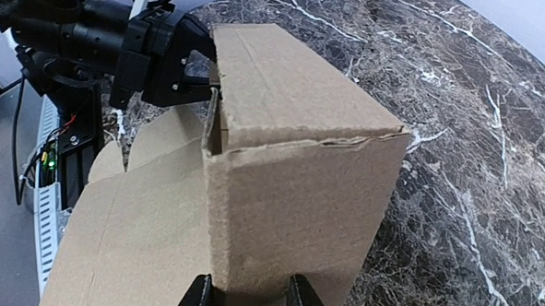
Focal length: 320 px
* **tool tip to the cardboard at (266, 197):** 4cm
